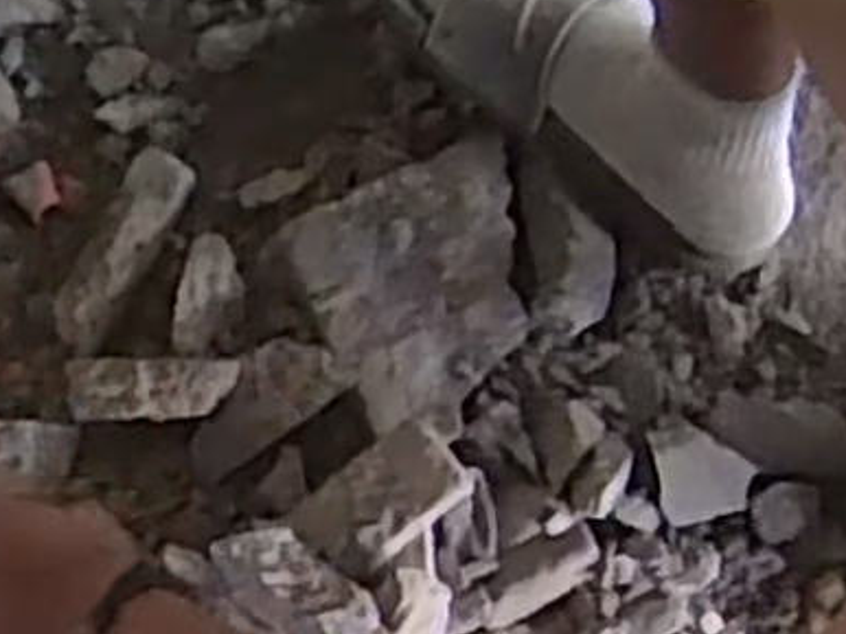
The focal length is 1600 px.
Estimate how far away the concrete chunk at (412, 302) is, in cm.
84.7
